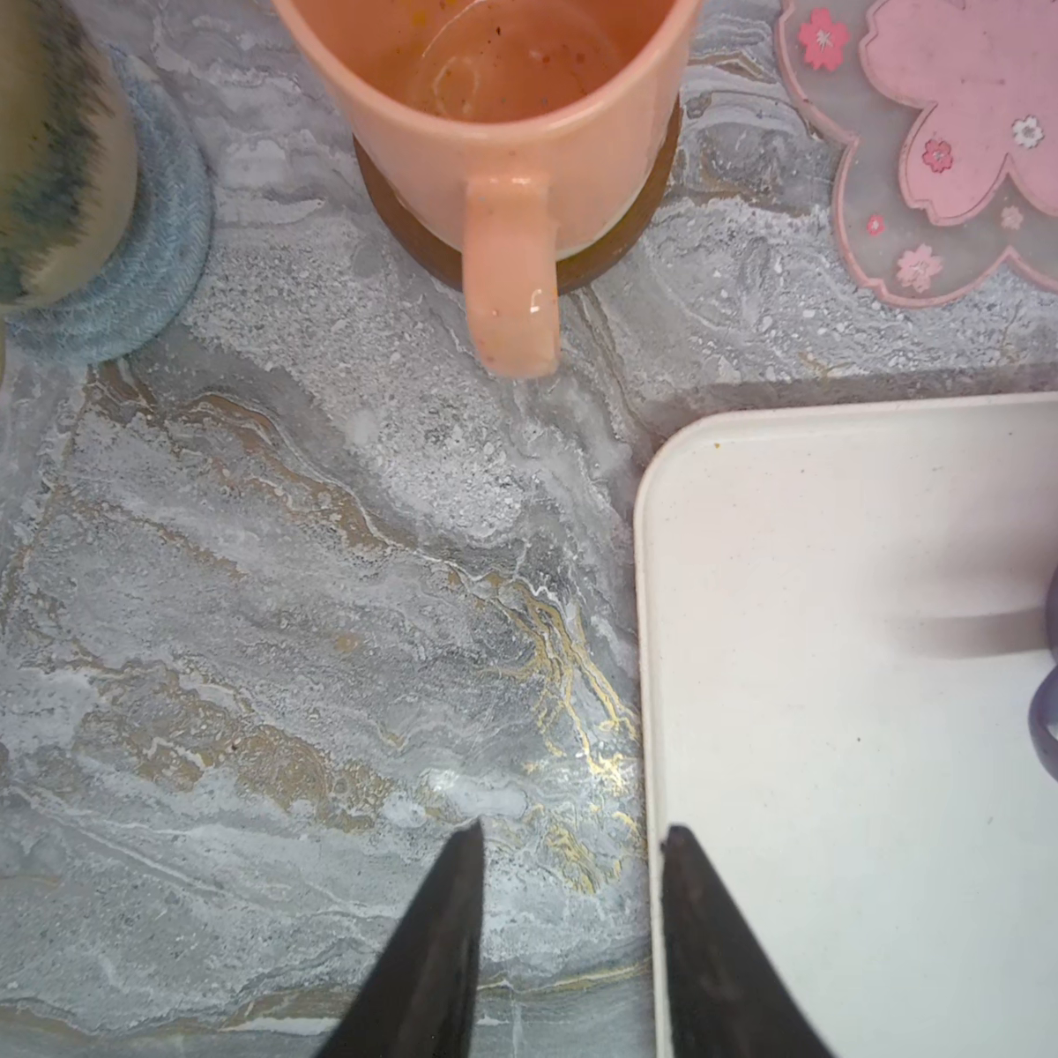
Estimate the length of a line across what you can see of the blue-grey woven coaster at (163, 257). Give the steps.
Real span ≈ 8.9 cm
Edges: (81, 364), (175, 105)
Apparent span = √((175 - 81)² + (364 - 105)²) = 276 px
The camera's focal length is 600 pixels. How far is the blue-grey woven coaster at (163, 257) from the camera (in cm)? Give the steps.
Depth = focal length · real span / apparent span = 600 · 8.9 / 276 = 19.3 cm
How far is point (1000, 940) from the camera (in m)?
0.232
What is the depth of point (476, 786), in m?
0.229
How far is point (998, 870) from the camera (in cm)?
23.0
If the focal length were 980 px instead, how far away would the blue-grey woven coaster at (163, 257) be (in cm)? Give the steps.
Depth = focal length · real span / apparent span = 980 · 8.9 / 276 = 31.6 cm
